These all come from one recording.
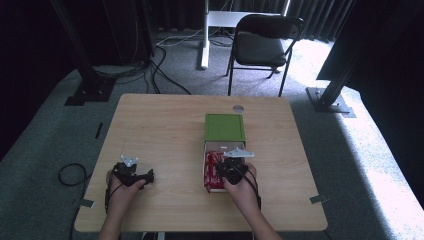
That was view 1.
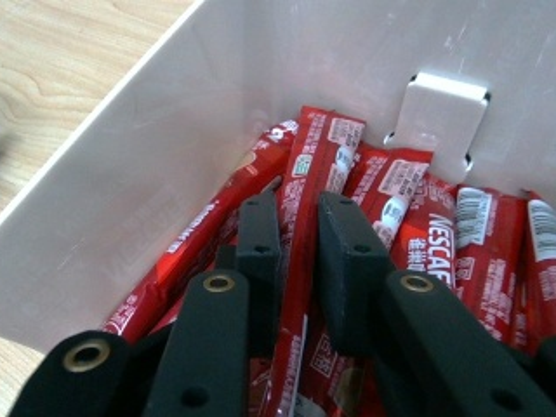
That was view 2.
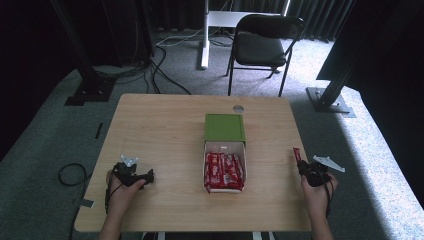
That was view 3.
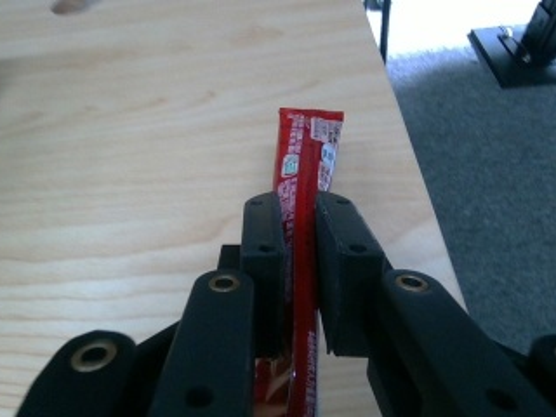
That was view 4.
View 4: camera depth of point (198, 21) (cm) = 29.4
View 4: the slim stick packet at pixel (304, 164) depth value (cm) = 11.4
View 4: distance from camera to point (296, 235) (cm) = 10.0
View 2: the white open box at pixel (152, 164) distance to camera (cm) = 10.6
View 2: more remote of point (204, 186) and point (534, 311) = point (204, 186)
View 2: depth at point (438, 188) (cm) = 14.6
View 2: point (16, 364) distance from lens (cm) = 17.5
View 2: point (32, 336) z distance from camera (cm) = 9.0
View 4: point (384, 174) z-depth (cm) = 18.6
